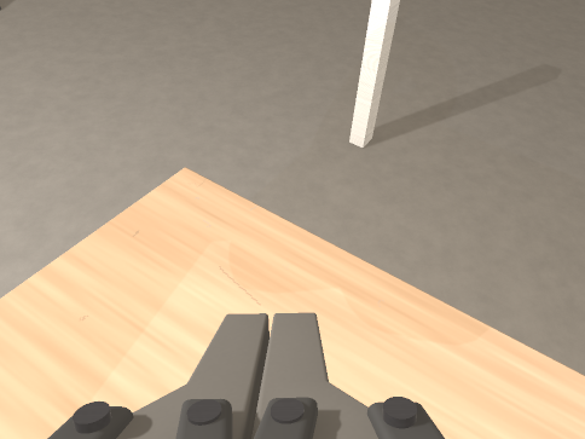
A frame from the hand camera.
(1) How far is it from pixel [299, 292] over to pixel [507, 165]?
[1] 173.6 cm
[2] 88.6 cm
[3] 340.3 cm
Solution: [1]
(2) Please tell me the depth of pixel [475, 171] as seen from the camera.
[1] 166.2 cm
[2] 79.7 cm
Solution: [1]
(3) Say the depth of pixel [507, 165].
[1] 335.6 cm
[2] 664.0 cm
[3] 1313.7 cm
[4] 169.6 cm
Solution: [4]
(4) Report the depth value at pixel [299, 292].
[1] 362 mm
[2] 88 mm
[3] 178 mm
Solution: [3]
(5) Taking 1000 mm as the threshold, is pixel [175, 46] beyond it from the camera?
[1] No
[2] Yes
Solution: [2]
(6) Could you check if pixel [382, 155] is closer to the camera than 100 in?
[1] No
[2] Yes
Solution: [2]
